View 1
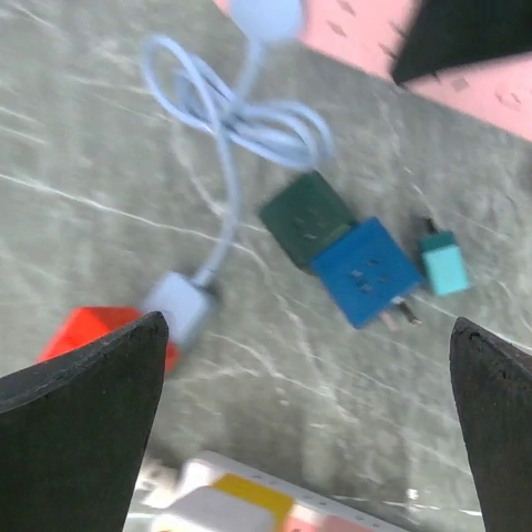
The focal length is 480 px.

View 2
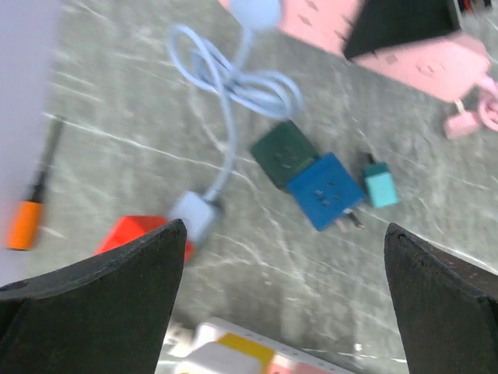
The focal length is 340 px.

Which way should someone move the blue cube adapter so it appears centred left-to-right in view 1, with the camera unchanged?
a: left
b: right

a

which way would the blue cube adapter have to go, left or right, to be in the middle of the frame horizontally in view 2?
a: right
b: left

b

